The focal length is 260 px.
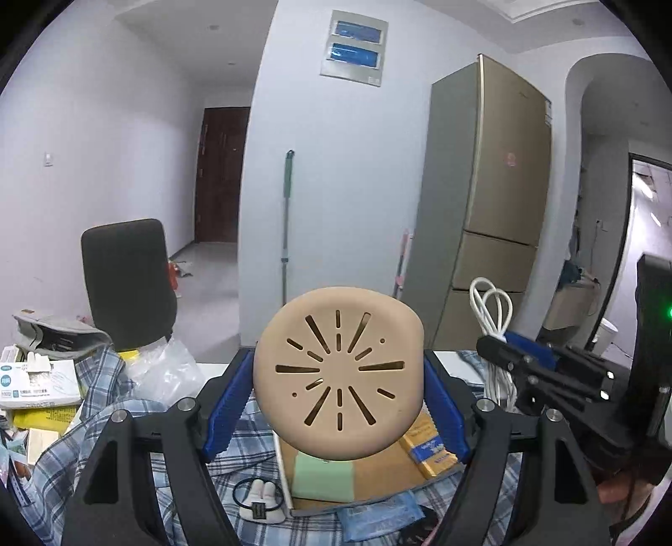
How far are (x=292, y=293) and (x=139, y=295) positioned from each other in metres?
0.820

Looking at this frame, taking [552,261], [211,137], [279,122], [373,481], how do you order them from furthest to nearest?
[211,137] → [552,261] → [279,122] → [373,481]

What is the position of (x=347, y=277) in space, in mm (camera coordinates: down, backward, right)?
(-34, -1438, 65)

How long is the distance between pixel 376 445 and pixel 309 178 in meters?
1.279

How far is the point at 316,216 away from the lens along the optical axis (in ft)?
4.225

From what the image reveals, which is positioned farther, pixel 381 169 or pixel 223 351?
pixel 223 351

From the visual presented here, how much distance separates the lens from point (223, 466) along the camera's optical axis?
0.714ft

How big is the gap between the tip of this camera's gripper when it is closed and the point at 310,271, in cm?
127.0

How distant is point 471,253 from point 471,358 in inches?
23.99

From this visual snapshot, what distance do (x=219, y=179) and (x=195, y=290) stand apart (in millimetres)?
2006

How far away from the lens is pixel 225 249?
11.699 ft

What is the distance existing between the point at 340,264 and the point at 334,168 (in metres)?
0.513

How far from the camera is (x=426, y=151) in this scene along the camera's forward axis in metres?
1.223

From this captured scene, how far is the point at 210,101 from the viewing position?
2868 mm

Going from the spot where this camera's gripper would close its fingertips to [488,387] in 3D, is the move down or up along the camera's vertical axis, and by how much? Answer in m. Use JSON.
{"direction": "down", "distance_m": 0.044}

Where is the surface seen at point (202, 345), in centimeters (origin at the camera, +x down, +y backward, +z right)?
(42.4, -155.4, -90.5)

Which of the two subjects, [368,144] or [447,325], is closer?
[447,325]

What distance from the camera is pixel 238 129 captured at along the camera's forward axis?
3136mm

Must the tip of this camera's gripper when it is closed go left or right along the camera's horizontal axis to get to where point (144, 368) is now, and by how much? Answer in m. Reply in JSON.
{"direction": "left", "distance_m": 0.289}

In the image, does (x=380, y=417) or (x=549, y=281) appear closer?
(x=380, y=417)

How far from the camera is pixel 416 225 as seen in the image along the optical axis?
1367 mm

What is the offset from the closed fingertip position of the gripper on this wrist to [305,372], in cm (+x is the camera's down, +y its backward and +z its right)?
(0.2, 2.8, -1.2)

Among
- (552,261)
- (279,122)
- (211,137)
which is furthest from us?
(211,137)

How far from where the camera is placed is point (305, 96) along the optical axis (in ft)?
3.424

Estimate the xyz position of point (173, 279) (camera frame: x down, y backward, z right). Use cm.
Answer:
(-3.8, -209.3, -153.4)

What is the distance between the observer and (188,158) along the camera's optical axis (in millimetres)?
2881
